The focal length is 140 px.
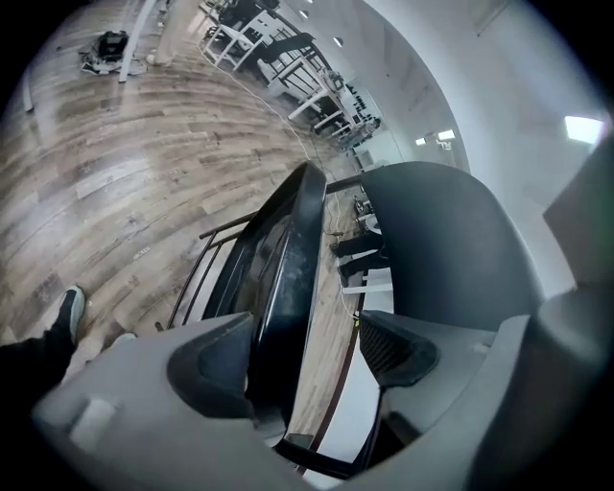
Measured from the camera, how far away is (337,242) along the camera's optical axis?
6.637ft

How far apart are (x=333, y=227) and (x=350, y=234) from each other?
27.61 inches

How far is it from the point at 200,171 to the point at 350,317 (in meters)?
2.241

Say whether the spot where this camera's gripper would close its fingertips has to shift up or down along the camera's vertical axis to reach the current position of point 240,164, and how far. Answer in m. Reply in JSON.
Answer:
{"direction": "up", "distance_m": 0.665}

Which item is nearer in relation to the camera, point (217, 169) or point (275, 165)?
point (217, 169)

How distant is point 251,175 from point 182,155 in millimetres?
528

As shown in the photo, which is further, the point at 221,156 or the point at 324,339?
the point at 324,339

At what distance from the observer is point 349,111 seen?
3481 mm

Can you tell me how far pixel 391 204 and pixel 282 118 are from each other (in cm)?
238.3

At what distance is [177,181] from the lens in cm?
61.1

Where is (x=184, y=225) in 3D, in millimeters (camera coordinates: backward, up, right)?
(-616, 87, -626)

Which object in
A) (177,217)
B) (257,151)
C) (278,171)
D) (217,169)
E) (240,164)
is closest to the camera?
(177,217)

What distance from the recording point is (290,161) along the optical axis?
1.577 meters

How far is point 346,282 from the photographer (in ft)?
6.078

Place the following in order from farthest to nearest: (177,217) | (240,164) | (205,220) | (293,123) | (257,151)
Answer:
(293,123) > (257,151) > (240,164) > (205,220) > (177,217)

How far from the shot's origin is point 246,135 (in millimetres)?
1097

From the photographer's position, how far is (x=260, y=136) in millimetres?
1250

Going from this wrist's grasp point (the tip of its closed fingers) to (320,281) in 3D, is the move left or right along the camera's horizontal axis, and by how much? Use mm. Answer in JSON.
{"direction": "right", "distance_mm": 147}

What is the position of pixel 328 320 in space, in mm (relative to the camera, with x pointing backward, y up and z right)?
(-1400, -823, 238)

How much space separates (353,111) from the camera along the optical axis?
348.8 centimetres

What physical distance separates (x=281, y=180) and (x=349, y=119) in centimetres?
419.0

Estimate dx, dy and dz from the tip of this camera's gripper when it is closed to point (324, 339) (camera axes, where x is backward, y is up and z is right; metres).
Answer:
(-1.171, -0.911, 0.180)

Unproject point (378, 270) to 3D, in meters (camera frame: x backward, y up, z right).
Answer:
(-2.457, -0.518, 1.327)

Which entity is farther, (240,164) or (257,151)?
(257,151)

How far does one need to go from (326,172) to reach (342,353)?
279.7cm

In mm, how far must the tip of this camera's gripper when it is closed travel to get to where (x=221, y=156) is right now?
1185

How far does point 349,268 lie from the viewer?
5.778 feet
